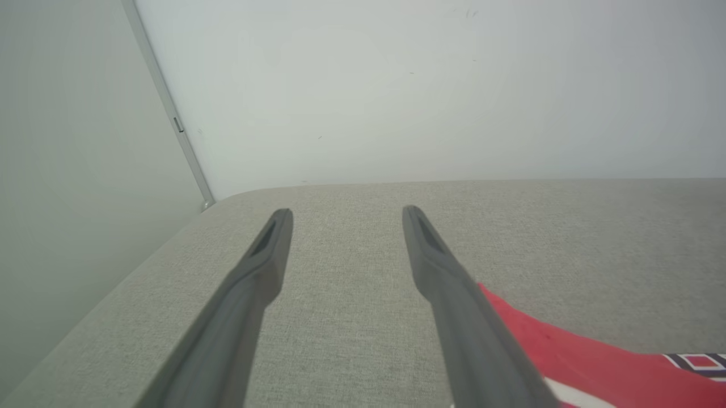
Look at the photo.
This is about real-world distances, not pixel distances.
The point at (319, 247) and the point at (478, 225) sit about 19.2 cm from each other.
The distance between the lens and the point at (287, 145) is 67.7 cm.
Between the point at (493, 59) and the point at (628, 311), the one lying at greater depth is the point at (493, 59).
